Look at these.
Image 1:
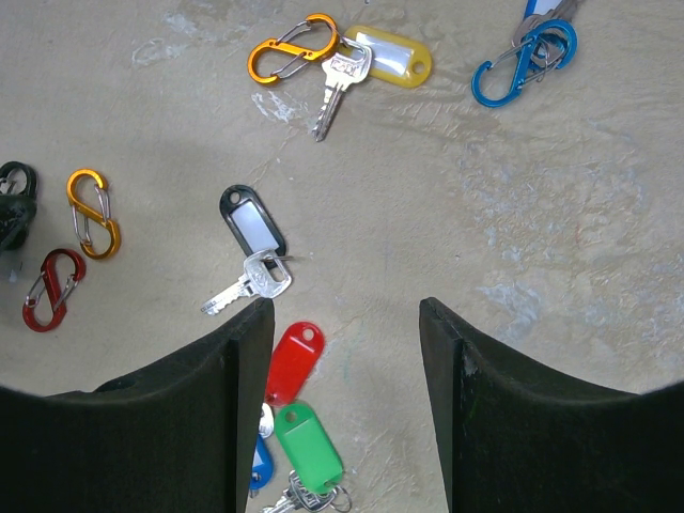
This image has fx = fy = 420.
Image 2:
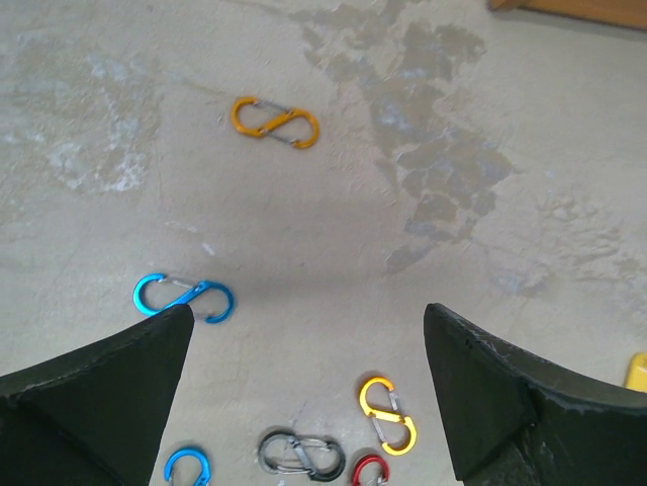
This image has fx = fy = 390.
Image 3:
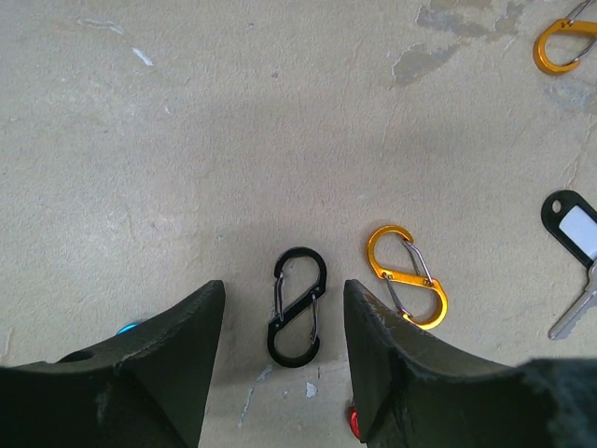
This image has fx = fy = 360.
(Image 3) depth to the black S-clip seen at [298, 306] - 15 centimeters
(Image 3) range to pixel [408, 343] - 8 centimeters
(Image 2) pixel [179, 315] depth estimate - 13 centimeters
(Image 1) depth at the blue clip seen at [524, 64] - 20 centimeters
